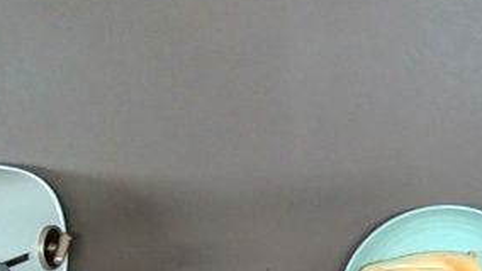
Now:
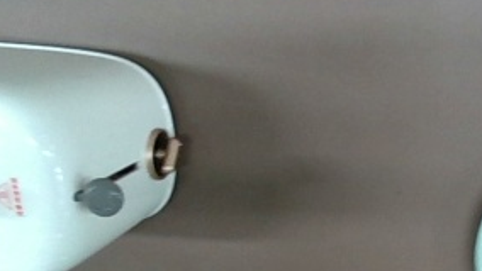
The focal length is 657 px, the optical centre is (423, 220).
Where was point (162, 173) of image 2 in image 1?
[53, 264]
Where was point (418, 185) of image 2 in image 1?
[284, 262]
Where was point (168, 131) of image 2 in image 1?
[60, 228]
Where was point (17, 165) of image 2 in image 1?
out of view
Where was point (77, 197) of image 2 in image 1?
out of view
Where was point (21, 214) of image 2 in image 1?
out of view
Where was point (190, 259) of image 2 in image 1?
out of view
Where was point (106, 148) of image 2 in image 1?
out of view
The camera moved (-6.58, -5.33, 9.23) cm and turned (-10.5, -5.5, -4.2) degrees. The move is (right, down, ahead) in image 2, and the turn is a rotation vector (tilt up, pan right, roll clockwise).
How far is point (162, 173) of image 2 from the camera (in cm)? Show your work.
Same point in image 1: (53, 264)
Lens distortion: small
Without the rotation = (53, 264) rotated by (10.5, 5.5, 4.2) degrees = (132, 120)
Shift in y = 120 − 173 = -53 px
Pixels from centre = 120 − 220 = -100 px
Depth = (focal length × move down − pixels from centre × move ahead) / shift = (657 × (-5.33) − (-100) × 9.23) / (-53) = (-3501.81 − (-923)) / (-53) = -2578.81 / (-53) = 48.7 cm
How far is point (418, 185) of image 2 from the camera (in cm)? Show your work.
Same point in image 1: (284, 262)
Lens distortion: small
Without the rotation = (284, 262) rotated by (10.5, 5.5, 4.2) degrees = (350, 134)
Shift in x = 350 − 418 = -68 px
Pixels from centre = 350 − 423 = -73 px
Depth = (focal length × move right − pixels from centre × move ahead) / shift = (657 × (-6.58) − (-73) × 9.23) / (-68) = (-4323.06 − (-673.79)) / (-68) = -3649.27 / (-68) = 53.7 cm
